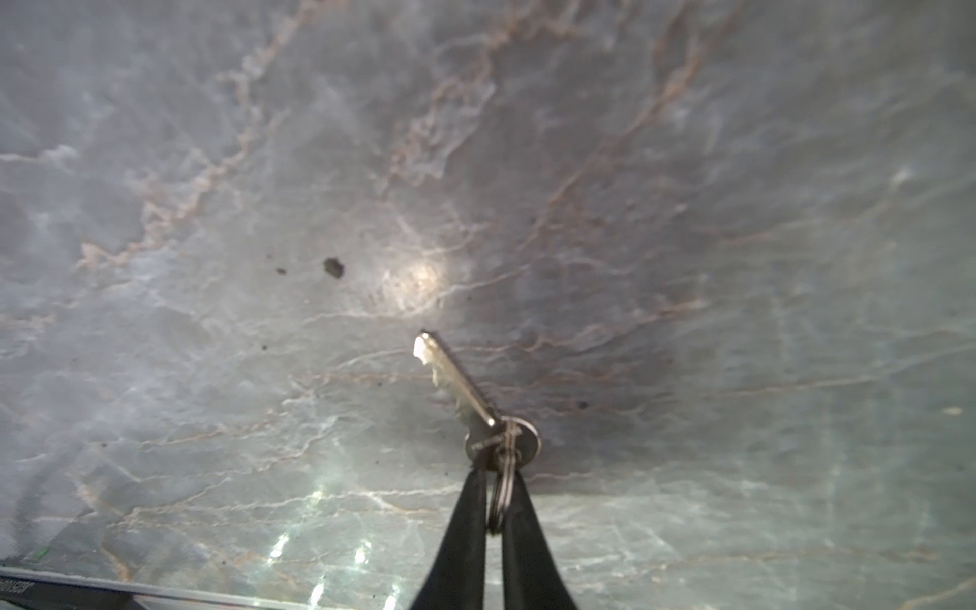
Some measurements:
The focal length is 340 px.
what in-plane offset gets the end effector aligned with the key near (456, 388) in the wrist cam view Left: 8mm, then up: 32mm.
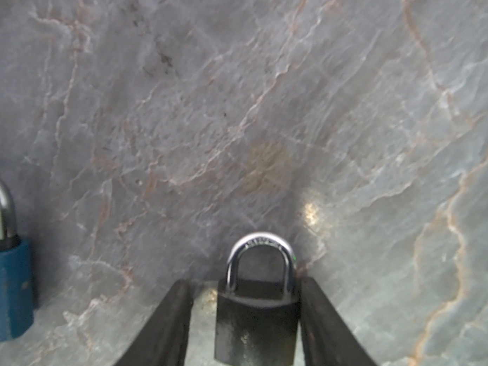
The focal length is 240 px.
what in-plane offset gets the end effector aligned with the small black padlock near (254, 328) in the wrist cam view Right: 6mm, then down: 3mm.
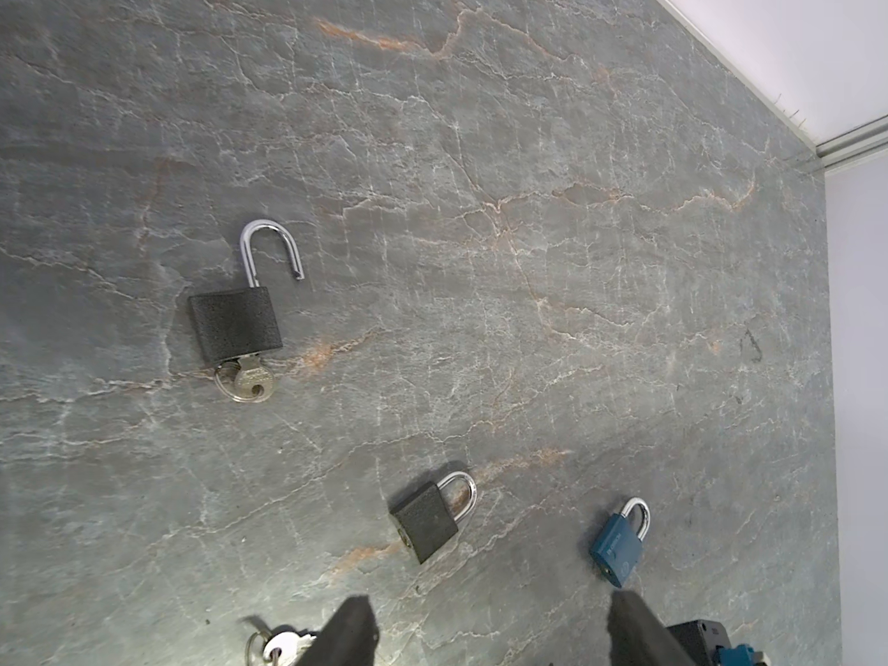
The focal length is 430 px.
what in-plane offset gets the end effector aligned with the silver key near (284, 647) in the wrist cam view Left: 93mm, then down: 110mm.
